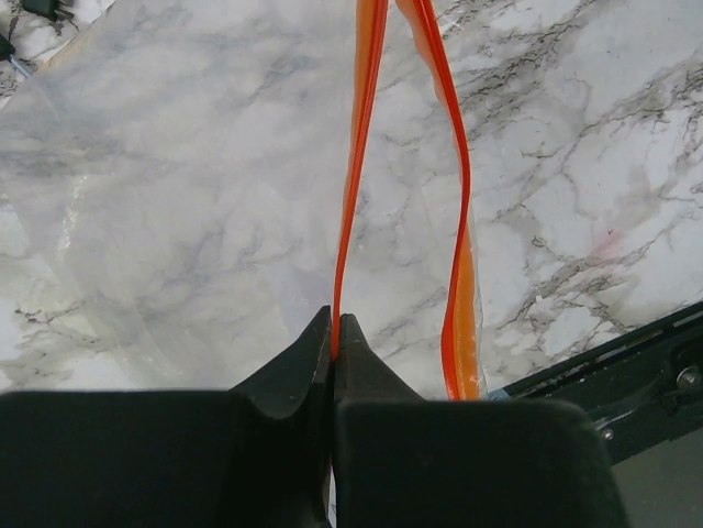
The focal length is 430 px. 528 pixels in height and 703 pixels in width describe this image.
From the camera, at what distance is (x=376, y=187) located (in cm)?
31.1

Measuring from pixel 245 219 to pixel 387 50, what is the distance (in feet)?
0.49

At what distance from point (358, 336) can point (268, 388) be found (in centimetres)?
4.0

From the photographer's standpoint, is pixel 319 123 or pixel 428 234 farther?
pixel 428 234

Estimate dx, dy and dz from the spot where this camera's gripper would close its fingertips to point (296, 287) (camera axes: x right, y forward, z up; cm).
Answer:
(-3.7, 17.2, 0.5)

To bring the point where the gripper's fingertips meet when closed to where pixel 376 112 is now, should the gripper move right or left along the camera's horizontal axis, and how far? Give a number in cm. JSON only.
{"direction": "right", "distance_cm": 2.1}

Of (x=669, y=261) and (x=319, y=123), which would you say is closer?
(x=319, y=123)

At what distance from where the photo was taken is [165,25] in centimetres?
25.5

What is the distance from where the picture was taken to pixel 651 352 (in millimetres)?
416

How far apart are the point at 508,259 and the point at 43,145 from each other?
336 millimetres

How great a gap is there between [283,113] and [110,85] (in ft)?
0.34

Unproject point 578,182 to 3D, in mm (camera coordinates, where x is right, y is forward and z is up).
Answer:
(179, 342, 70)

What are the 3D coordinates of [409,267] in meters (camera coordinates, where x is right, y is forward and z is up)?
(0.042, 0.335, 0.001)

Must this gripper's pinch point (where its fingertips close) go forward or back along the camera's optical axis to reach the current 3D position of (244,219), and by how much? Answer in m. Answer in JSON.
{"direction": "forward", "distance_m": 0.150}

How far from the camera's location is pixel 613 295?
38.4 cm

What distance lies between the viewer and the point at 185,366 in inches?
12.70

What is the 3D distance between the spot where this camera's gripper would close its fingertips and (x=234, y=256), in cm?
17.7

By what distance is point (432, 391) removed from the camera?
0.38 m

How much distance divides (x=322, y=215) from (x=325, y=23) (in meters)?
0.12

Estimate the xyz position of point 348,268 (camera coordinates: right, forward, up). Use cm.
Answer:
(-0.4, 32.6, 0.0)

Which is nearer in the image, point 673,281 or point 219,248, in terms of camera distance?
point 219,248

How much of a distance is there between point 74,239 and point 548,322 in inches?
14.80

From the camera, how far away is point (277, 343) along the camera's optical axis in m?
0.33

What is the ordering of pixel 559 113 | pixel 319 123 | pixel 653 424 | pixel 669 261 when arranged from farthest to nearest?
pixel 653 424 > pixel 669 261 > pixel 559 113 > pixel 319 123

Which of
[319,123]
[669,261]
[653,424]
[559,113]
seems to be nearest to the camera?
[319,123]

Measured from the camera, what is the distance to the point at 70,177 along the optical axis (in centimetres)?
26.9

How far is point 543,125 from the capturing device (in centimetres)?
32.2
